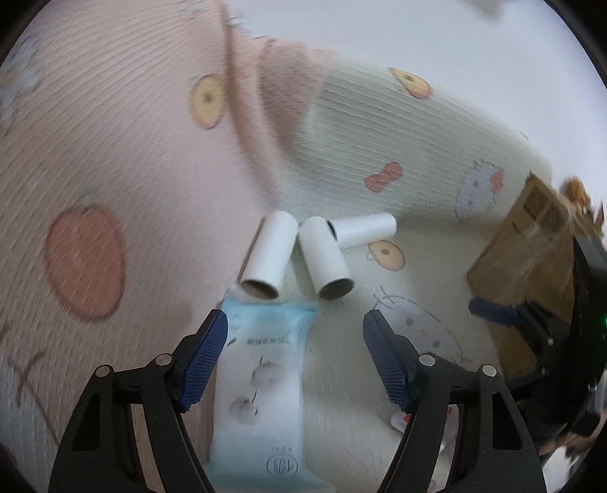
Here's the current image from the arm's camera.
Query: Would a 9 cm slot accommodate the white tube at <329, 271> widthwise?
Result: yes
